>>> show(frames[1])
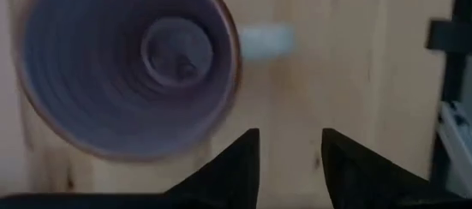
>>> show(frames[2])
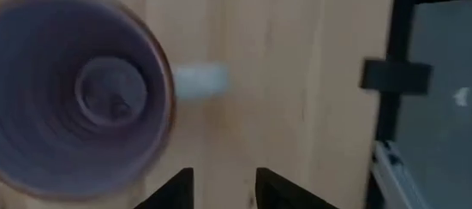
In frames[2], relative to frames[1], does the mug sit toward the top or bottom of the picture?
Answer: Bottom
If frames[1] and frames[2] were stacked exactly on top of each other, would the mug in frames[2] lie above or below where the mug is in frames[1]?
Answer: Below
